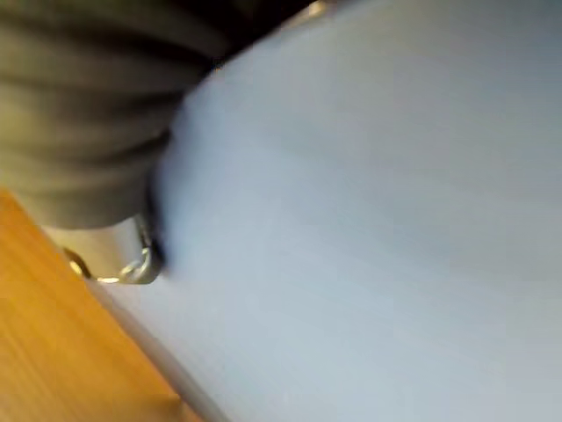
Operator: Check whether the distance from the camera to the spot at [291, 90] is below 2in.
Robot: no
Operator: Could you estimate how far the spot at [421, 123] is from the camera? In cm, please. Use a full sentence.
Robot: Relative to the camera, the spot at [421, 123] sits at a depth of 6.2cm.
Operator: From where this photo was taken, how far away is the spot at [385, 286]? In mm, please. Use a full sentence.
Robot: The camera is separated from the spot at [385, 286] by 90mm.
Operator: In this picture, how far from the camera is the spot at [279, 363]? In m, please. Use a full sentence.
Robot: Relative to the camera, the spot at [279, 363] sits at a depth of 0.157m.
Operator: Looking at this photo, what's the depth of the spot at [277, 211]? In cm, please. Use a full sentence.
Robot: The camera sees the spot at [277, 211] at a depth of 10.0cm.
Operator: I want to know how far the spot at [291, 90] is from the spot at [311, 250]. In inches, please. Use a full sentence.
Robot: As the crow flies, the spot at [291, 90] to the spot at [311, 250] is 2.2in.
